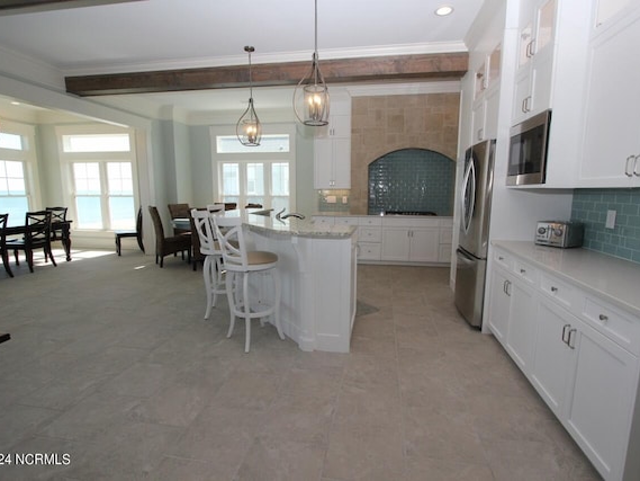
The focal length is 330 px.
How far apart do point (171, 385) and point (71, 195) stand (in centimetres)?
700

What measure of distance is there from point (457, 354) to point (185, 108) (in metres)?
6.74

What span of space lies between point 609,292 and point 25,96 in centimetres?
604

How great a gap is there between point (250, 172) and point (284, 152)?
880 mm

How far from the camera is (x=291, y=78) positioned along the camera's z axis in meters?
4.08

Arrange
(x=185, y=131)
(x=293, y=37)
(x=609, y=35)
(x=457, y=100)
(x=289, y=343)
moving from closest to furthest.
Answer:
1. (x=609, y=35)
2. (x=289, y=343)
3. (x=293, y=37)
4. (x=457, y=100)
5. (x=185, y=131)

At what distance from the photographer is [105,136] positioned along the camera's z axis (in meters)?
6.99

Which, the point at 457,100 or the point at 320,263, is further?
the point at 457,100

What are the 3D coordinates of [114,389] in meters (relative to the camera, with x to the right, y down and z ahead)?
(-1.34, 0.97, 2.17)

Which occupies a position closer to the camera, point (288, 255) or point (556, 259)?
point (556, 259)

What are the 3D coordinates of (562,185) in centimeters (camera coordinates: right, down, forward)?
(159, -36, 209)

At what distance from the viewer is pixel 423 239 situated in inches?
206

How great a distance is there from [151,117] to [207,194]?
177cm

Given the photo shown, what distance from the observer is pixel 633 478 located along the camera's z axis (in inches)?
48.4

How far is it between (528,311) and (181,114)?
23.0 ft

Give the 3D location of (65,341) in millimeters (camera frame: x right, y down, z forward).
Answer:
(-2162, 863, 2850)

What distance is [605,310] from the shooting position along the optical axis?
4.46 feet

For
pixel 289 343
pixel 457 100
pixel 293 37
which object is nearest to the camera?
pixel 289 343

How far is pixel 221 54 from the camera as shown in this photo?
4.10 metres

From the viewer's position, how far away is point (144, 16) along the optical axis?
3.22 metres

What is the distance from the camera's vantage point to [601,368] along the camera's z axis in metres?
1.38

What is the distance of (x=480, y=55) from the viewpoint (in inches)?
129

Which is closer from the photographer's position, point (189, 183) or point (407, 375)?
point (407, 375)
